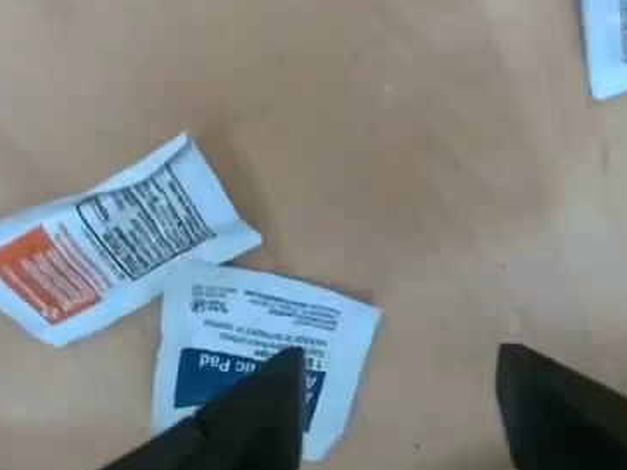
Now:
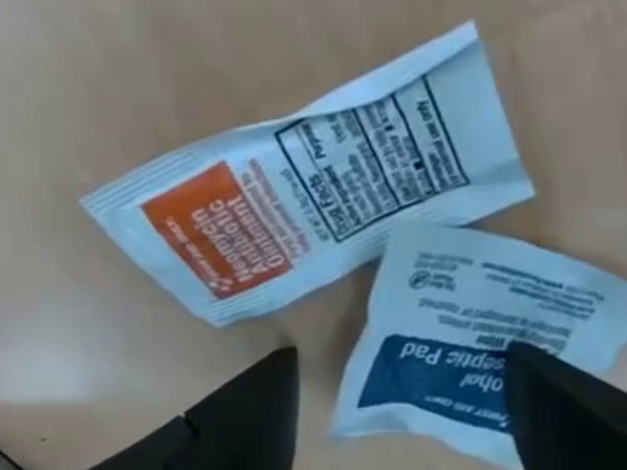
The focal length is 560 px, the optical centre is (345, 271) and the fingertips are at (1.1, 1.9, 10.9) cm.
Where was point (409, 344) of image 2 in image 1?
[204, 355]
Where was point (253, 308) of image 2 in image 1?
[80, 331]
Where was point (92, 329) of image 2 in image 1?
out of view
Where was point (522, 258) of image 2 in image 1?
[271, 286]
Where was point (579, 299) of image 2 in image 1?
[323, 314]
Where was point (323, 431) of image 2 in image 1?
[147, 426]
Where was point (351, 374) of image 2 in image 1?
[160, 381]
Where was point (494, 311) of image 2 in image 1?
[262, 330]
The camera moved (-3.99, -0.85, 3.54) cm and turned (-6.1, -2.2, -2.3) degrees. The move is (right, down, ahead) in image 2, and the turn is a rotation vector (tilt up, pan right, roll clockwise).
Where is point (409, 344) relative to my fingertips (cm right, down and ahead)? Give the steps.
In image 1: (204, 355)
Lens distortion: small
Corrected for the turn = (204, 355) rotated by (6.1, 2.2, 2.3) degrees = (226, 289)
Parallax in x = 226 - 409 = -183 px
Pixels from centre = 226 - 345 = -119 px
Depth = (focal length × move right - pixels from centre × move ahead) / parallax = (560 × (-3.99) - (-119) × 3.54) / (-183) = (-2234.4 - (-421.26)) / (-183) = -1813.14 / (-183) = 9.9 cm
Right of the camera = (x - centre x) × depth / focal length = (409 - 345) × 9.9 / 560 = 1.1 cm
Down from the camera = (y - centre y) × depth / focal length = (344 - 271) × 9.9 / 560 = 1.3 cm
Offset = (right, down, depth) - fingertips = (1.1, 1.3, 9.9) - (1.1, 1.9, 10.9) = (0.0, -0.6, -1.0) cm
If I closed now, would that point be between the fingertips? yes
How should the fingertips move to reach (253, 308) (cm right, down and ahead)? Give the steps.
In image 1: (80, 331)
Lens distortion: small
Corrected for the turn = (80, 331) rotated by (6.1, 2.2, 2.3) degrees = (106, 261)
Parallax in x = 106 - 253 = -147 px
Pixels from centre = 106 - 345 = -239 px
Depth = (focal length × move right - pixels from centre × move ahead) / parallax = (560 × (-3.99) - (-239) × 3.54) / (-147) = (-2234.4 - (-846.06)) / (-147) = -1388.34 / (-147) = 9.4 cm
Right of the camera = (x - centre x) × depth / focal length = (253 - 345) × 9.4 / 560 = -1.5 cm
Down from the camera = (y - centre y) × depth / focal length = (308 - 271) × 9.4 / 560 = 0.6 cm
Offset = (right, down, depth) - fingertips = (-1.5, 0.6, 9.4) - (1.1, 1.9, 10.9) = (-2.6, -1.3, -1.5) cm
If I closed now, would that point be between the fingertips? maybe
